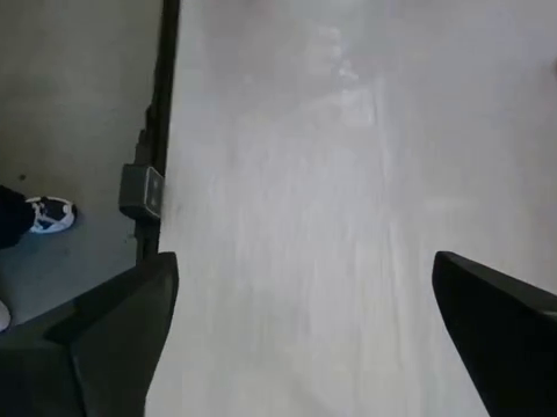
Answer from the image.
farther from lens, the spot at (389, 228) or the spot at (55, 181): the spot at (55, 181)
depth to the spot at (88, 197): 123 cm
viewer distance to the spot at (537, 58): 46 cm
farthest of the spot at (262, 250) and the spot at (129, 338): the spot at (262, 250)
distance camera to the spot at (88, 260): 118 cm
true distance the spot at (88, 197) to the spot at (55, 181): 13 cm
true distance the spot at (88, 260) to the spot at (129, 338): 125 cm
